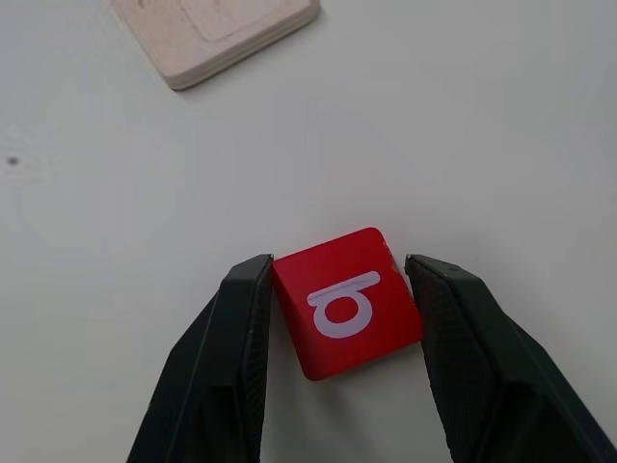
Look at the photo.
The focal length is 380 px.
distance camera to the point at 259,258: 10.1 cm
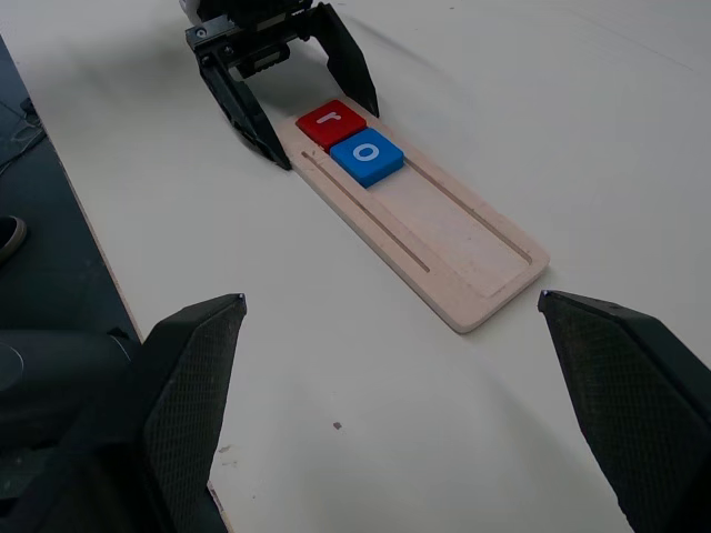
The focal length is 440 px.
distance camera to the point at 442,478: 15.7 cm
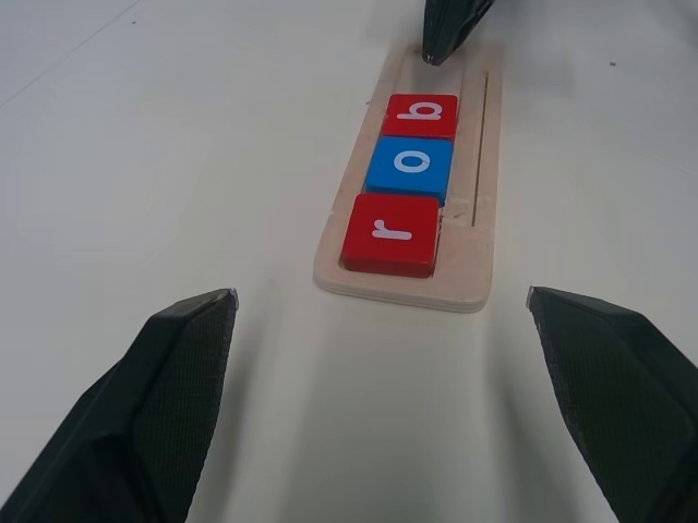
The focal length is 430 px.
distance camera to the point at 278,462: 11.6 cm
